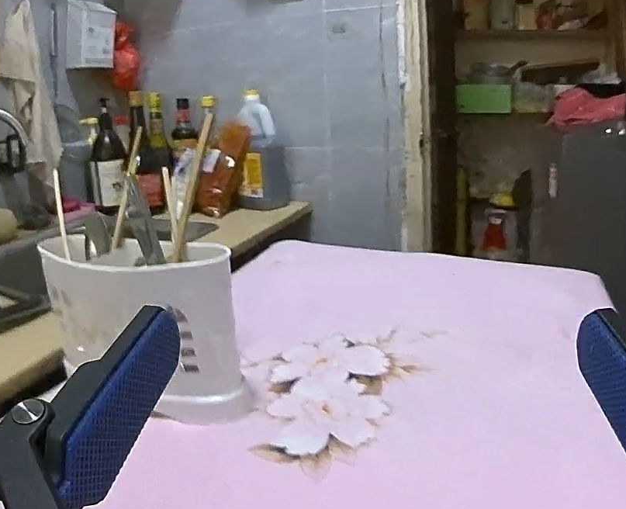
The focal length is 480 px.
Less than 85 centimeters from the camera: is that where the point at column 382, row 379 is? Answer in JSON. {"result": true}
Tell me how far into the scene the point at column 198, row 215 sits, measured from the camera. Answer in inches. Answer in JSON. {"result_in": 39}
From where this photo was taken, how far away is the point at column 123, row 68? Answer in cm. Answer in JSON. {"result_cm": 105}
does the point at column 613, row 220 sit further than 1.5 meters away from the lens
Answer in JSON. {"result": false}
